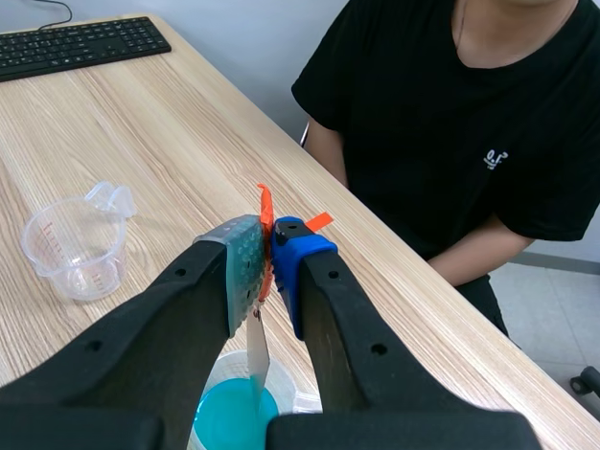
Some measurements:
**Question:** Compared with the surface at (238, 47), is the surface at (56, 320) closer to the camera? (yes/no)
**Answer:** Yes.

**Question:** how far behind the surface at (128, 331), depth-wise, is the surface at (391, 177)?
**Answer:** 58.9cm.

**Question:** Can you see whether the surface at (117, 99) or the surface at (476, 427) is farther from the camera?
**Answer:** The surface at (117, 99).

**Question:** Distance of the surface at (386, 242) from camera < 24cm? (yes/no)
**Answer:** No.

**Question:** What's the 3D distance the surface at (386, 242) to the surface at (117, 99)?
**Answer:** 51.0cm.

